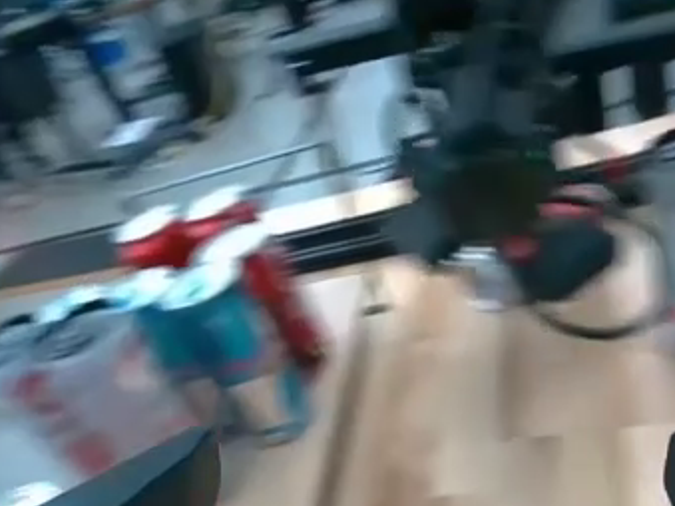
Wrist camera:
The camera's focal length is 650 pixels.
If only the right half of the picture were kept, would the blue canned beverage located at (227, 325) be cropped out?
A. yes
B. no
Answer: A
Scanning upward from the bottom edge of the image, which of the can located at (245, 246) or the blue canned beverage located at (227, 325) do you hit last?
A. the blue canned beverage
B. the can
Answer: B
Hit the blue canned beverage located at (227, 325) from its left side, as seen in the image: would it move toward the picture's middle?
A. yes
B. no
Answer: A
